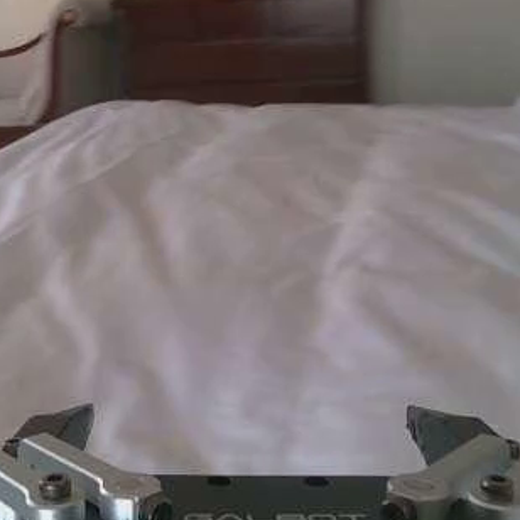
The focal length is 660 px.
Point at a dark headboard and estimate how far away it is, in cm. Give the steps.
Position in the image: (279, 41)
Opposite edges: (124, 43), (366, 39)
Span in the image = √((366 - 124)² + (43 - 39)²) = 242 px
Real span ≈ 109.1 cm
Depth = focal length · real span / span in the image = 660 · 109.1 / 242 = 297.5 cm
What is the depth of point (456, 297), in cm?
56.7
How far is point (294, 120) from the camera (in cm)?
126.4
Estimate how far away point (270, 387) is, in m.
0.481
